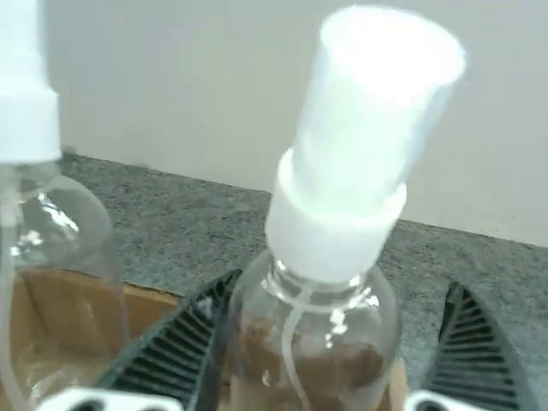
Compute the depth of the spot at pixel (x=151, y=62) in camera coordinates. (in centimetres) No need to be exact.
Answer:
It's about 27 cm away.
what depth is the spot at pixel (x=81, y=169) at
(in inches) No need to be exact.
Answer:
12 in from the camera.
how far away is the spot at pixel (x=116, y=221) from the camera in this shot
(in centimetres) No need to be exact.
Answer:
It's about 25 cm away.
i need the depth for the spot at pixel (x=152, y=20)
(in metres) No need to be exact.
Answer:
Its depth is about 0.26 m.
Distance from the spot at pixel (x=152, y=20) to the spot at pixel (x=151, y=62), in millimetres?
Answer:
Approximately 28 mm.
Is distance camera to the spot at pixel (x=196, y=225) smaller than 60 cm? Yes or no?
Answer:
yes
